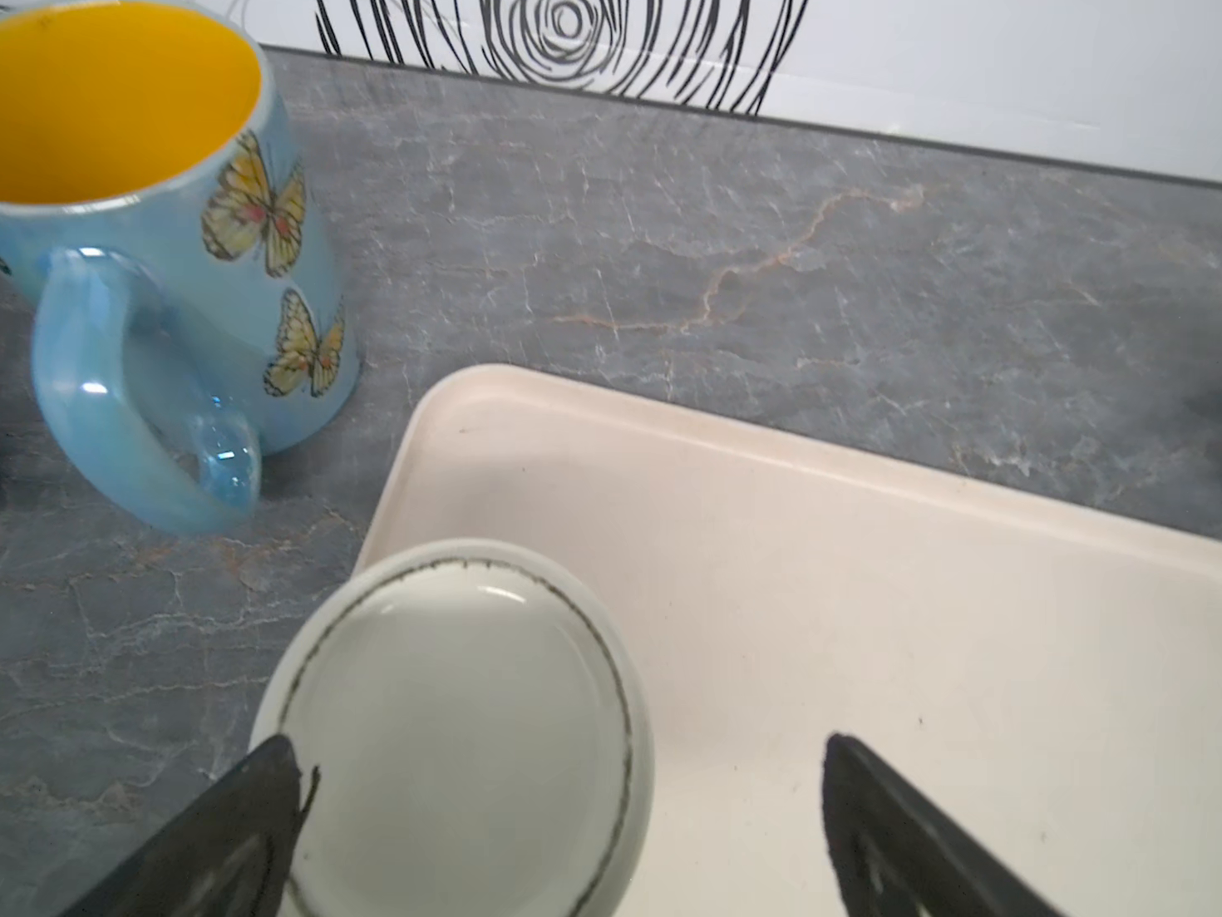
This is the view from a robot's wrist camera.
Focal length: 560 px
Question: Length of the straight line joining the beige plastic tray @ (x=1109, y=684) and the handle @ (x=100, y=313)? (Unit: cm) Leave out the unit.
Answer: 34.5

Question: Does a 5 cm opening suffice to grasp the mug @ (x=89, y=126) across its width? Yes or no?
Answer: No.

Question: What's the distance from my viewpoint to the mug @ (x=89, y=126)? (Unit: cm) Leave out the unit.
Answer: 16.9

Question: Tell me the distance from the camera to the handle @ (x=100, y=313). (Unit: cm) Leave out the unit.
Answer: 12.5

